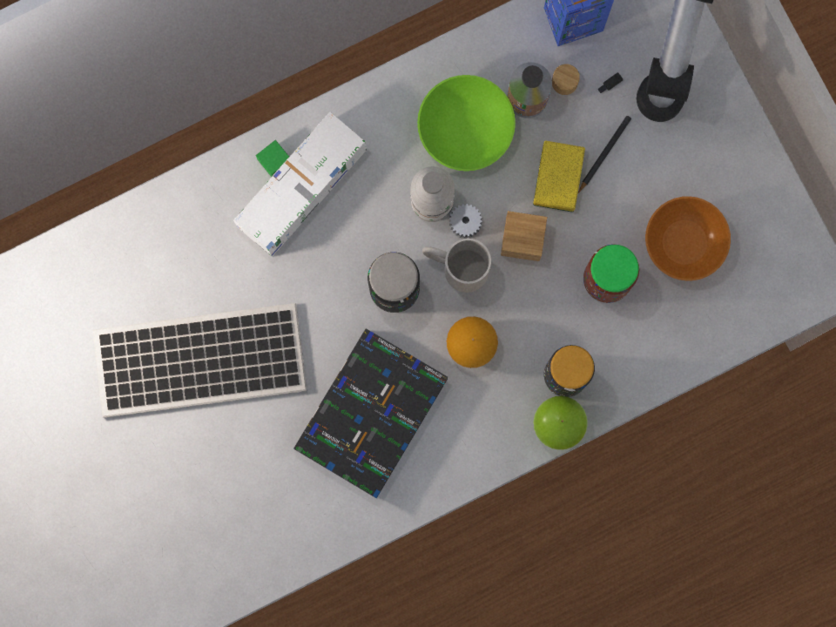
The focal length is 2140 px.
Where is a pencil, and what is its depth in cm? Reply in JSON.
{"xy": [605, 152], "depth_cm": 316.7}
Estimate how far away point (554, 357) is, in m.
3.004
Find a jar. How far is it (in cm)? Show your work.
Location: (394, 282)
Edge pixels: (368, 282), (419, 282)
Apparent span = 419 - 368 = 51 px
Actual span ≈ 7.1 cm
Depth = focal length · actual span / apparent span = 2140 · 7.1 / 51 = 297.9 cm
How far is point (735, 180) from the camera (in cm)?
317.0
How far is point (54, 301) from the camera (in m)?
3.151
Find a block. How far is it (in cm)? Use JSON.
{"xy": [272, 158], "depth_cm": 313.7}
